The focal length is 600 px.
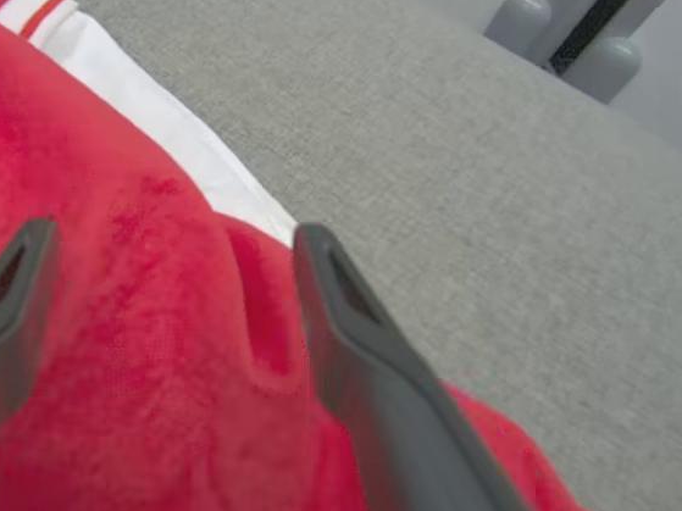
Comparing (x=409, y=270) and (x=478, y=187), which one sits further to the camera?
(x=478, y=187)

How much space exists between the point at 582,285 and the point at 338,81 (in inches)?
4.13

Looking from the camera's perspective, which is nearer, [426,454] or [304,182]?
[426,454]

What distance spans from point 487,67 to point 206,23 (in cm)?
12.1

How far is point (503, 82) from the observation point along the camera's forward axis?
0.27 meters

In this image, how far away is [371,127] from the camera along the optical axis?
21.7cm

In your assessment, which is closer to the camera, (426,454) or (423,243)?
(426,454)

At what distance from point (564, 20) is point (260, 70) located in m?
0.41

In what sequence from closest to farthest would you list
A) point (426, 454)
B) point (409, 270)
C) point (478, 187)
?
point (426, 454) → point (409, 270) → point (478, 187)

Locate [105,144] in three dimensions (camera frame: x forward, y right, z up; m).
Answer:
(0.113, -0.047, 0.022)

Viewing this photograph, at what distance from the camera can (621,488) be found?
176 mm

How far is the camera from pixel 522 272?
20.4cm

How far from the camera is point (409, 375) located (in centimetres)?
8.2

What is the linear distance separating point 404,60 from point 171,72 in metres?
0.10

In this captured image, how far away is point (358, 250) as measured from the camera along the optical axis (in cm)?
18.5

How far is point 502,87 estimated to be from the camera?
0.864ft

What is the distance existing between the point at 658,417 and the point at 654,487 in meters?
0.02

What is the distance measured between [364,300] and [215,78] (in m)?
0.14

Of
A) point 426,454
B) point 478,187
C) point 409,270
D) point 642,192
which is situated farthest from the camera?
point 642,192

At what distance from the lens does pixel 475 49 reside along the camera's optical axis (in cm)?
27.4

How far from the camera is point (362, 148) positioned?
210 millimetres

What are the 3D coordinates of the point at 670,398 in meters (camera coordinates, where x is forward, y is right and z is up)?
(0.199, 0.090, -0.039)

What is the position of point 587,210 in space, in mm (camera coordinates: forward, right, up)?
(233, 82, 17)
